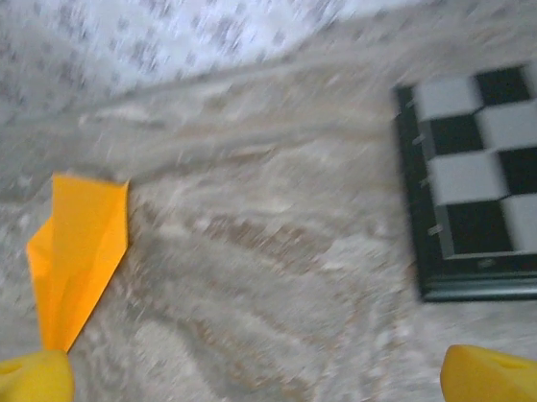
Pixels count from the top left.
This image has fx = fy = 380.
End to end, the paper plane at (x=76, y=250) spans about 0.17 m.
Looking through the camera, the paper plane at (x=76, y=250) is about 0.37 m away.
